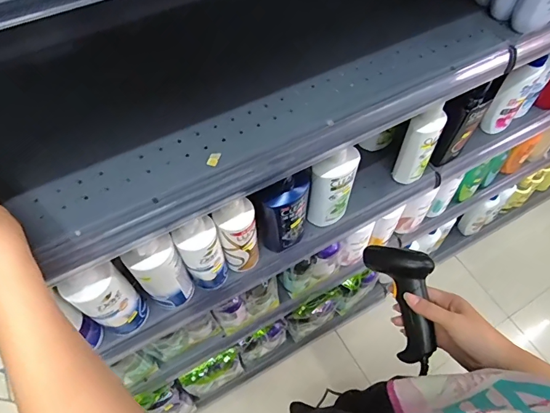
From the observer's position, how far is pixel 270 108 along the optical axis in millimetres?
537

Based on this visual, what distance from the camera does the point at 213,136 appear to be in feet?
1.69

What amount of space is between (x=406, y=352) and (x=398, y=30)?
0.63 meters

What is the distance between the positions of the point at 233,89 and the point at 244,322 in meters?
0.61

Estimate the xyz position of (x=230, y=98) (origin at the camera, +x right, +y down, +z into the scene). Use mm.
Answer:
(-121, -294, 1099)

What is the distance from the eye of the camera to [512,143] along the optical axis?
1029 millimetres

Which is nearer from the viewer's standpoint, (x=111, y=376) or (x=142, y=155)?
(x=111, y=376)

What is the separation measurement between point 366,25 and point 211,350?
2.808ft

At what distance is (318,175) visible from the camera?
2.216 feet

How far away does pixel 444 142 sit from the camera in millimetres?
838

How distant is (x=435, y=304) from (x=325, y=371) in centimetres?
102.5

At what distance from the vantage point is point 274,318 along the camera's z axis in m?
1.10

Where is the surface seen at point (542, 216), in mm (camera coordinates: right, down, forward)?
(1246, 47, 1830)

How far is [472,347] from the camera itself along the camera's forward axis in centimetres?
46.5

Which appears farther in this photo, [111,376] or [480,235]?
[480,235]

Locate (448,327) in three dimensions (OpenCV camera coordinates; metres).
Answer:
(0.209, 0.146, 0.478)

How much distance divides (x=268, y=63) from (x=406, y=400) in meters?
0.85

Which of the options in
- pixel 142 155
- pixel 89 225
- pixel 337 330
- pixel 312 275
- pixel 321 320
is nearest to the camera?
pixel 89 225

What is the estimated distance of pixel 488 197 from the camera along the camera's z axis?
4.324 feet

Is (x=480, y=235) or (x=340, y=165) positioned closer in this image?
(x=340, y=165)

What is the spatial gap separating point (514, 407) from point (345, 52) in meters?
0.81

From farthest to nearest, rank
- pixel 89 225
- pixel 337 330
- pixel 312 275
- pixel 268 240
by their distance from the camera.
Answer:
pixel 337 330, pixel 312 275, pixel 268 240, pixel 89 225

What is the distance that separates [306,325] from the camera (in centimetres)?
124.4
